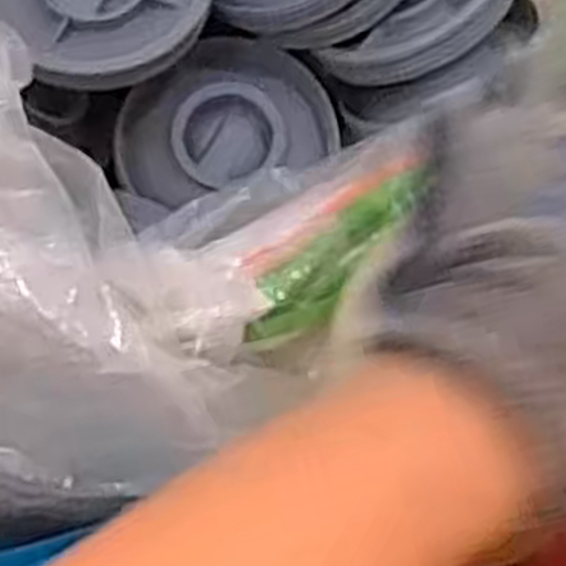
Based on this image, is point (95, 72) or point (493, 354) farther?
point (95, 72)

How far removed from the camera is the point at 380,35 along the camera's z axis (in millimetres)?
698

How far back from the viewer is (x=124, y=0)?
0.665 m

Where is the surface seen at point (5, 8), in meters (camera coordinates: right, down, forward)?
(-0.161, -0.159, 0.641)

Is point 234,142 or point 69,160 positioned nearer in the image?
point 69,160

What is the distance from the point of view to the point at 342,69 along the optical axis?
2.303ft

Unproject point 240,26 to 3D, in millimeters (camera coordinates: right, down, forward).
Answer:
(-26, -157, 686)

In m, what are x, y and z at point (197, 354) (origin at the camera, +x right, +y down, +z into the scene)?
(-0.040, 0.033, 0.530)

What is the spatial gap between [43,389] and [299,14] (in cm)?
29.3

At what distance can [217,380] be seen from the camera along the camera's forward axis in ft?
1.690

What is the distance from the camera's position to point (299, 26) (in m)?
0.695

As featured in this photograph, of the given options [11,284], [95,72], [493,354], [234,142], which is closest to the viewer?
[493,354]

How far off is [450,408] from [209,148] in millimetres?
461

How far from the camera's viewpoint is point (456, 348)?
0.917 feet

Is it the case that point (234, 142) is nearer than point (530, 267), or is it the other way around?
point (530, 267)

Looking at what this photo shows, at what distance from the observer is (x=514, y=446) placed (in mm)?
273

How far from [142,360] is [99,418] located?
5.8 centimetres

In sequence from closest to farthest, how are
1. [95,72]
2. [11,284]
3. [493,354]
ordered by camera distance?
[493,354], [11,284], [95,72]

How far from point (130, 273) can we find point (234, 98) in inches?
8.50

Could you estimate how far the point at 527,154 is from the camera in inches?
12.60

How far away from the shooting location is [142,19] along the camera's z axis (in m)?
0.651

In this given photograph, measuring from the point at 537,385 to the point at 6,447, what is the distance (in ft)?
1.145

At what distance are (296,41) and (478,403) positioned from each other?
0.461 meters
